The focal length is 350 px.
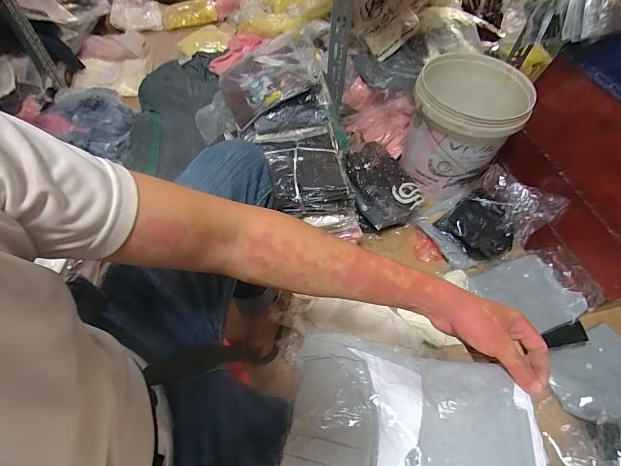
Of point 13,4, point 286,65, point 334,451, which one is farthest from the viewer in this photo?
point 13,4

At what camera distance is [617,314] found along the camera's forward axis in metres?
0.934

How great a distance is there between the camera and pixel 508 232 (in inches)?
38.02

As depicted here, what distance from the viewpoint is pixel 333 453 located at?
13.47 inches

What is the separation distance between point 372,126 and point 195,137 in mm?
582

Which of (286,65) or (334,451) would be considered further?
(286,65)

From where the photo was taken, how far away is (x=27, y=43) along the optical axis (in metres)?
1.186

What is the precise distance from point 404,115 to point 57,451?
3.849ft

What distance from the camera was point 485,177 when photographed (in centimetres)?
101.8

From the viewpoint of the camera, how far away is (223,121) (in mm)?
935

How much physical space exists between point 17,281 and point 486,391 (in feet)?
1.415

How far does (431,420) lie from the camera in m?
0.340

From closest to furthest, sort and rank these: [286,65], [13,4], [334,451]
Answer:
1. [334,451]
2. [286,65]
3. [13,4]

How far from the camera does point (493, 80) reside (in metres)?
0.965

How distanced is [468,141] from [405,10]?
1.905 ft

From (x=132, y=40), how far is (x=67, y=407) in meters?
1.698

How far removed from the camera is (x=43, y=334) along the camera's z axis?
0.786ft

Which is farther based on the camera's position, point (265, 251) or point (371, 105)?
point (371, 105)

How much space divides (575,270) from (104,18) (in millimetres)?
1993

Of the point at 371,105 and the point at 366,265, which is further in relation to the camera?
the point at 371,105

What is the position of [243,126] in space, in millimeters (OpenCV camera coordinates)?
(-173, -274, 892)

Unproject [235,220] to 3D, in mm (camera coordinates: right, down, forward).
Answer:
(-77, -12, 356)

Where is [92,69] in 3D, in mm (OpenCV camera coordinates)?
(-859, -644, 1362)
